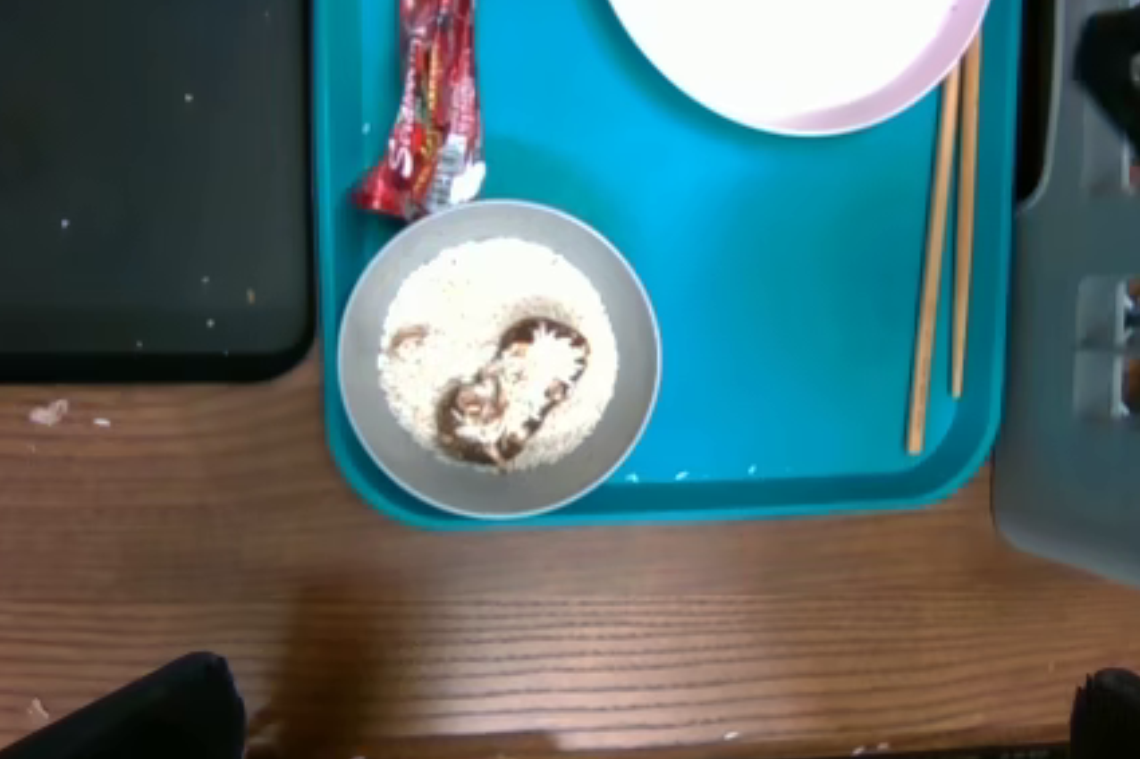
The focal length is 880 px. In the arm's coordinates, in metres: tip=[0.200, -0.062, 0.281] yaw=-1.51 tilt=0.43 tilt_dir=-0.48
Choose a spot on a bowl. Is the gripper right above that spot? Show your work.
Bowl: at (500, 358)
Where the gripper would land: (506, 420)
Offset right in the picture ≈ -0.002 m
Offset up in the picture ≈ 0.024 m
Picture right, in the arm's axes = (cos(yaw), sin(yaw)) = (cos(-1.51), sin(-1.51)) = (0.061, -0.998)
Picture up, in the arm's axes = (-sin(yaw), cos(yaw)) = (0.998, 0.061)
Move = offset right * picture right + offset up * picture up = -0.002 * (0.061, -0.998) + 0.024 * (0.998, 0.061) = (0.024, 0.003) m
Goal = tip + move = (0.200, -0.062) + (0.024, 0.003) = (0.224, -0.059) m
Distance to move = sqrt(0.024^2 + 0.003^2) = 0.024 m
Lined up (within 0.02 m)? 0.024 >= 0.02, so no
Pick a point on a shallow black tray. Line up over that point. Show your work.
Shallow black tray: at (54, 138)
Where the gripper would land: (506, 420)
Offset right in the picture ≈ -0.167 m
Offset up in the picture ≈ 0.106 m
Picture right, in the arm's axes = (cos(yaw), sin(yaw)) = (cos(-1.51), sin(-1.51)) = (0.061, -0.998)
Picture up, in the arm's axes = (-sin(yaw), cos(yaw)) = (0.998, 0.061)
Move = offset right * picture right + offset up * picture up = -0.167 * (0.061, -0.998) + 0.106 * (0.998, 0.061) = (0.096, 0.173) m
Goal = tip + move = (0.200, -0.062) + (0.096, 0.173) = (0.296, 0.111) m
Distance to move = sqrt(0.096^2 + 0.173^2) = 0.198 m
Lined up to begin with (within 0.02 m)? 0.198 >= 0.02, so no
